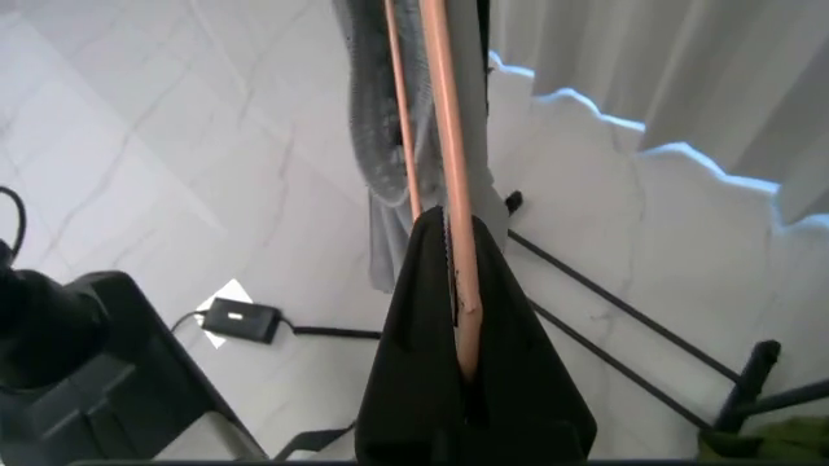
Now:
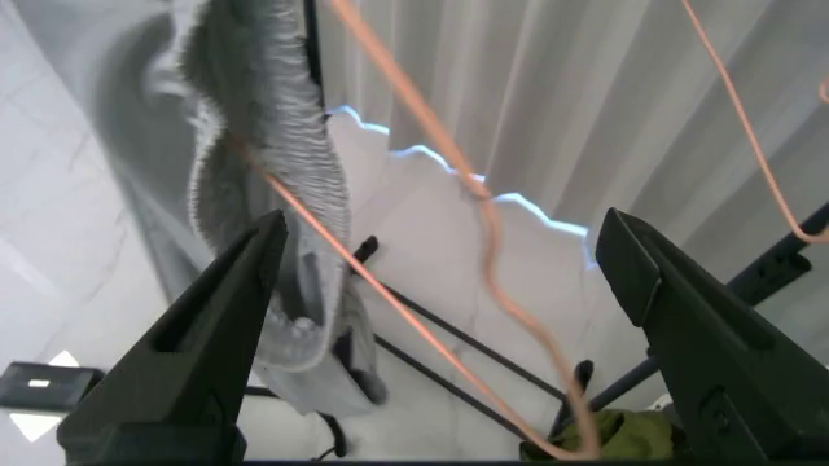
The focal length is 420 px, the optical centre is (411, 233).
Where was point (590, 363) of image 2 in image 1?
[775, 343]
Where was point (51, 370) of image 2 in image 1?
[242, 306]
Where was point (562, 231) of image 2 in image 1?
[743, 187]
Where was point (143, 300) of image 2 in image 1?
[305, 248]
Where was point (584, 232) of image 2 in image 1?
[773, 189]
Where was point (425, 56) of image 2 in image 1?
out of view
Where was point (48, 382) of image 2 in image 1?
[241, 315]
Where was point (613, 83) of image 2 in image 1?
out of view
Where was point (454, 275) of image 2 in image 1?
[606, 234]
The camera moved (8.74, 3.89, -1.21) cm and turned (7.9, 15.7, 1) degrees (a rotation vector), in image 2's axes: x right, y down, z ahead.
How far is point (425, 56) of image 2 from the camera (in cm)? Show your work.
In image 1: out of view, so can't triangulate
Estimated depth ≈ 137.6 cm
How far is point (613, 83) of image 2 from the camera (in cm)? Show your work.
In image 1: out of view, so can't triangulate
Estimated depth ≈ 105.8 cm
